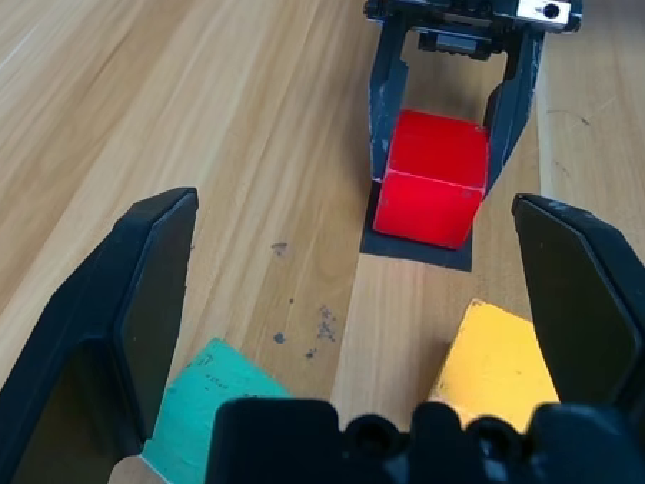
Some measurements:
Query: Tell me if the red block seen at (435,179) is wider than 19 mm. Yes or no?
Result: yes
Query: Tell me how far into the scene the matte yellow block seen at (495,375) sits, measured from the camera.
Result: roughly 178 mm
